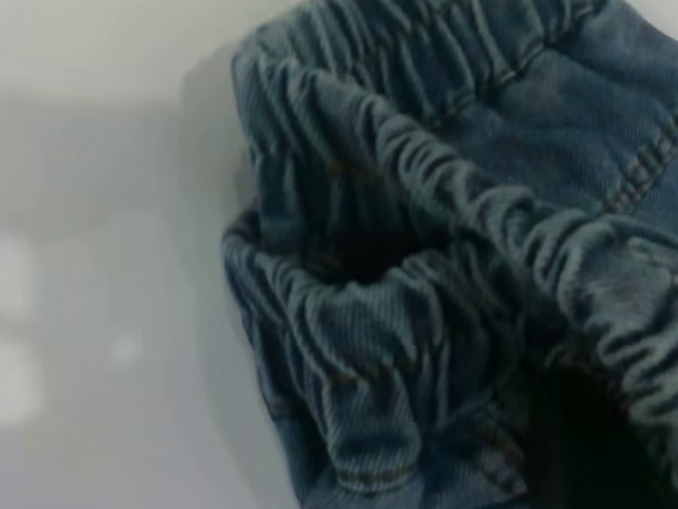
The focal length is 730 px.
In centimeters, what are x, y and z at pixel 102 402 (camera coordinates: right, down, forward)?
(-5.5, 3.4, 17.2)

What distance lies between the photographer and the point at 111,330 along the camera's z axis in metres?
0.173

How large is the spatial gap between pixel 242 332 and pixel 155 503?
45 millimetres

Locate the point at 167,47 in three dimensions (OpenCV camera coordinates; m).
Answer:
(-0.042, -0.051, 0.181)

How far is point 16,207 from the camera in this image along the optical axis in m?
0.167

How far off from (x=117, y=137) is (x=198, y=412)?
69 millimetres

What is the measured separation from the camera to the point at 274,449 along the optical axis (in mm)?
187

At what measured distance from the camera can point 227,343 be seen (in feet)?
0.601

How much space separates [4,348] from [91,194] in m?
0.040

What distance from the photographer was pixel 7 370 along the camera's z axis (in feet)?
0.543

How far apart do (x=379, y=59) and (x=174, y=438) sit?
0.357 feet

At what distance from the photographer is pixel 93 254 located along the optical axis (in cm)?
17.2

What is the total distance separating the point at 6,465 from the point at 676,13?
0.233m

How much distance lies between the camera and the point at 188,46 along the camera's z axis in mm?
183

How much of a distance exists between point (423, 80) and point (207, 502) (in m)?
0.121

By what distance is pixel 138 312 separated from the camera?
6.91 inches

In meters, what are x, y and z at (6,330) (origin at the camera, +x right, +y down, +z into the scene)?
(-0.074, 0.017, 0.166)

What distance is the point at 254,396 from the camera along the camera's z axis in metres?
0.185
